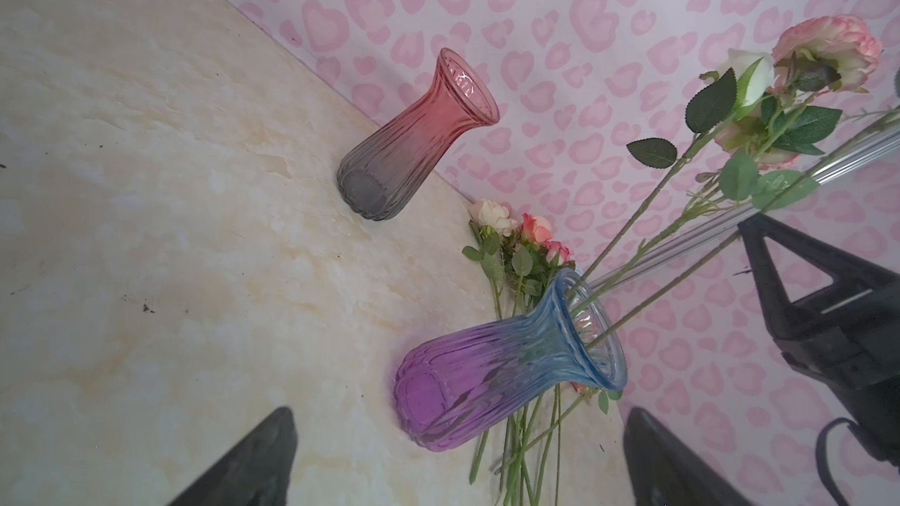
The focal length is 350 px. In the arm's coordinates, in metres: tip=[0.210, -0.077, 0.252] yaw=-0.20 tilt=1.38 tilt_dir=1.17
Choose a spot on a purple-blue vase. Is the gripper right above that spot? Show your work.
Purple-blue vase: at (471, 377)
Where the gripper would land: below the picture
Gap right in the picture ~ 0.171 m
Gap up in the picture ~ 0.120 m
Picture right, in the arm's axes = (cos(yaw), sin(yaw)) = (cos(-0.20), sin(-0.20)) = (0.980, -0.199)
Picture up, in the arm's axes = (-sin(yaw), cos(yaw)) = (0.199, 0.980)
Move = gap right * picture right + gap up * picture up = 0.171 * (0.980, -0.199) + 0.120 * (0.199, 0.980) = (0.191, 0.084) m
Goal = tip + move = (0.210, -0.077) + (0.191, 0.084) = (0.401, 0.007) m
Length of the move = sqrt(0.191**2 + 0.084**2) = 0.209 m
Lined up (within 0.02 m)? 0.209 >= 0.02, so no
